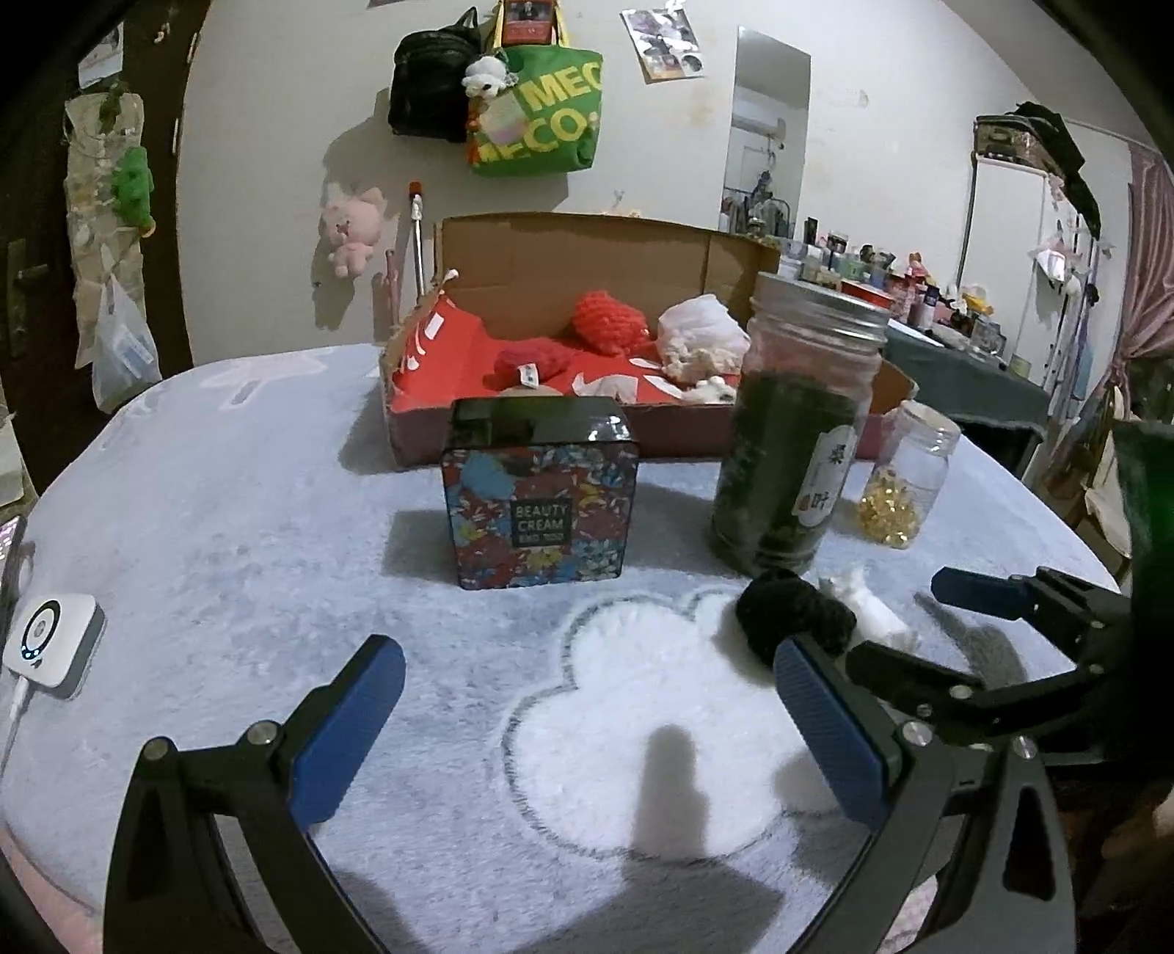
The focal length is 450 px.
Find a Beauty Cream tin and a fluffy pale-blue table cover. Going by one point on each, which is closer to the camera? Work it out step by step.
Beauty Cream tin: pixel (540, 500), depth ≈ 15.8 cm
Fluffy pale-blue table cover: pixel (221, 514), depth ≈ 19.1 cm
Comparison: 15.8 < 19.1
Closer: Beauty Cream tin
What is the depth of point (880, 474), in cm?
21.6
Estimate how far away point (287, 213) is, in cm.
87.2
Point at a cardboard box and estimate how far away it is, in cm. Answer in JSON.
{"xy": [588, 250], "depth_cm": 40.8}
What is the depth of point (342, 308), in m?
1.10
